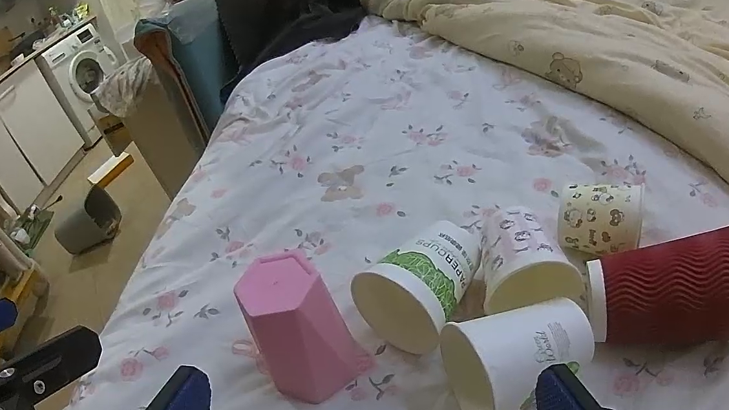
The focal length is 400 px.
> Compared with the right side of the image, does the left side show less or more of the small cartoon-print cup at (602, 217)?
less
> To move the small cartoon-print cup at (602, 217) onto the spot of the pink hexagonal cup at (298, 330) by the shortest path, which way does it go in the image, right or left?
left
